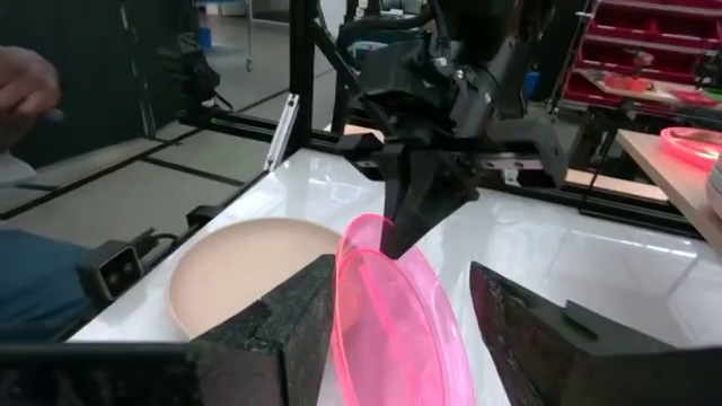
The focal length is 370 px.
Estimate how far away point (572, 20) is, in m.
3.451
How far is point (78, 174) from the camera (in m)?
2.015
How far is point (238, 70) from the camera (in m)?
3.993
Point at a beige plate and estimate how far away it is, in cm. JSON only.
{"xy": [239, 263], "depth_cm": 39.8}
